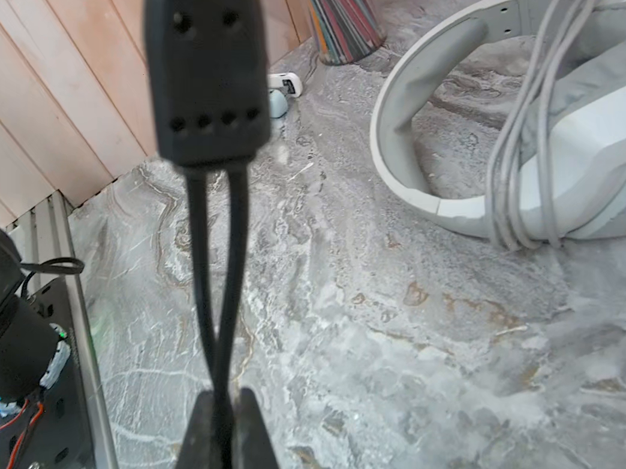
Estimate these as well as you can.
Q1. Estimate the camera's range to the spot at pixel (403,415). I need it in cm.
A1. About 23.2 centimetres from the camera.

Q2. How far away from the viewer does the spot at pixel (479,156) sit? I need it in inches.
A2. Close to 13.1 inches.

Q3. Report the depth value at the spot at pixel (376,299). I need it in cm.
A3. The spot at pixel (376,299) sits about 27.9 centimetres away.

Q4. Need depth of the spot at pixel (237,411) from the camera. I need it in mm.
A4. Roughly 86 millimetres from the viewpoint.

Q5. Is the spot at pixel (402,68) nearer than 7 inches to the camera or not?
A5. No

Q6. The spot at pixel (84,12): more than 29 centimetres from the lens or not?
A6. Yes

